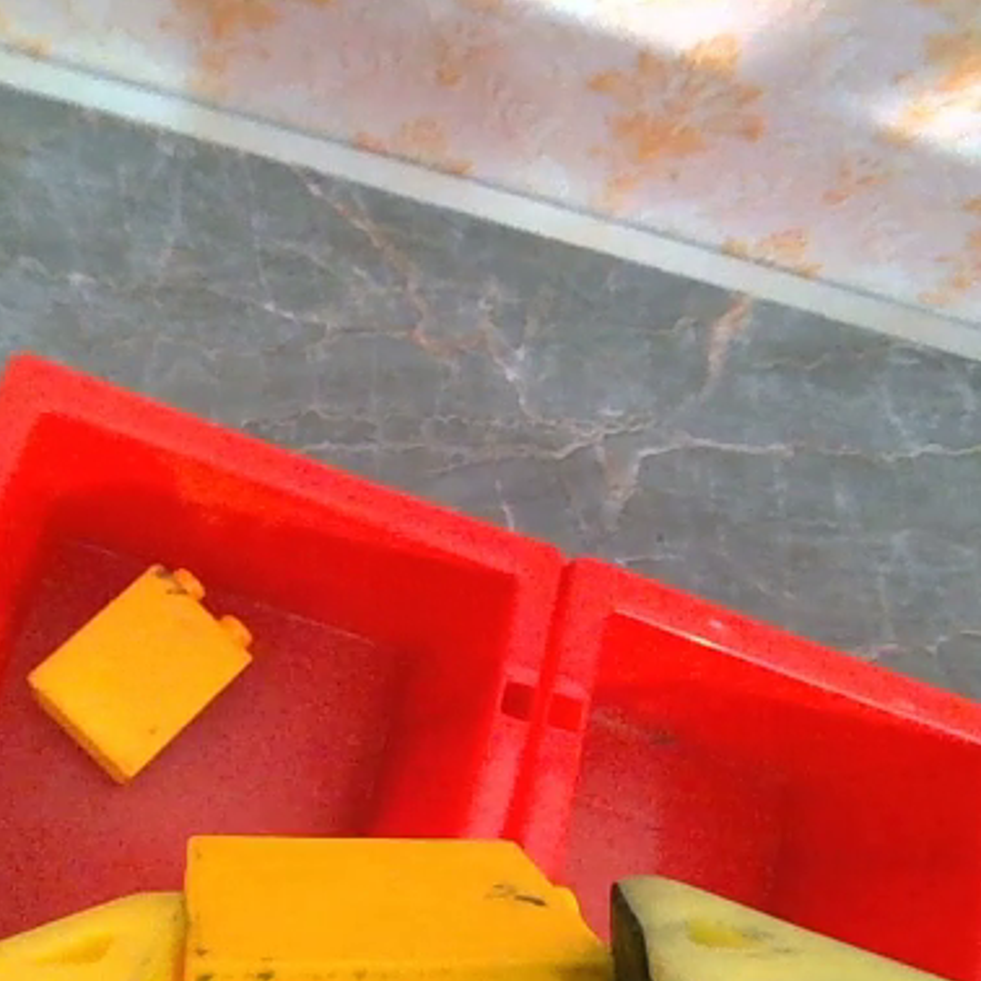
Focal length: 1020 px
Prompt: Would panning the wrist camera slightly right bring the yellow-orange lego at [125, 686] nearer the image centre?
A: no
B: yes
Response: A

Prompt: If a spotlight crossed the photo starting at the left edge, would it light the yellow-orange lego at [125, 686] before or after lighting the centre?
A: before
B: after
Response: A

